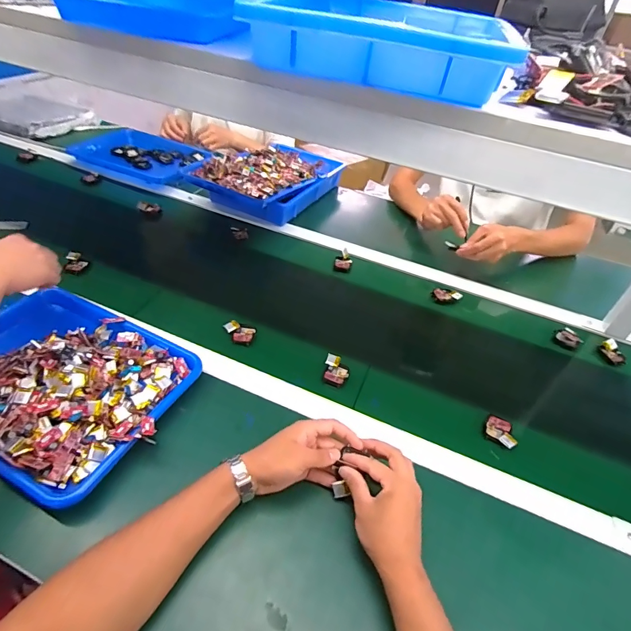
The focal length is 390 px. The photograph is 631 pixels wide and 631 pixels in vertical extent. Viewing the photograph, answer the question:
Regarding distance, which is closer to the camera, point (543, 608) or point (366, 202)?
point (543, 608)

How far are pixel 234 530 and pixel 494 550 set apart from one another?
1.026 ft

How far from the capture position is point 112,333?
2.042ft

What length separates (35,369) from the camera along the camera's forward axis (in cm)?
50.3

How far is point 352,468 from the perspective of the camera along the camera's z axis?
458mm

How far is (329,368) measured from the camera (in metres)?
0.626

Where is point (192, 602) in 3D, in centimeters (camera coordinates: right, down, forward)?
(-12.3, 28.5, 39.2)

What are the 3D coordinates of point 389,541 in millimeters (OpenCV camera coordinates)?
(74, 226, 394)

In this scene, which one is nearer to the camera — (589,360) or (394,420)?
(394,420)

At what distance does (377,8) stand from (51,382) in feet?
2.034

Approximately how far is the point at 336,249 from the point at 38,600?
0.701 meters

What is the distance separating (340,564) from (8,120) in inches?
58.78

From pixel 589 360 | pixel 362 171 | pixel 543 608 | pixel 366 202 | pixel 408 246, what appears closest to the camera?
pixel 543 608

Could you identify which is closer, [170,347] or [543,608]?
[543,608]

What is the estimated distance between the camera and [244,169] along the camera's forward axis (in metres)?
0.901

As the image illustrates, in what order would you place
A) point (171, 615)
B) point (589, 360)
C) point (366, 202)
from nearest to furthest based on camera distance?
1. point (171, 615)
2. point (589, 360)
3. point (366, 202)

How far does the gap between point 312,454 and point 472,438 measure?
0.889ft

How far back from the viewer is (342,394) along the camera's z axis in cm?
60.3

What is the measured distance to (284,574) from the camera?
422 mm

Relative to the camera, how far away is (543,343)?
74.1 centimetres

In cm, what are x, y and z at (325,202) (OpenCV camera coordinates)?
(2.9, -32.4, 113.3)

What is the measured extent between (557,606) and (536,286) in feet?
2.263

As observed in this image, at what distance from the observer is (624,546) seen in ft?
1.531
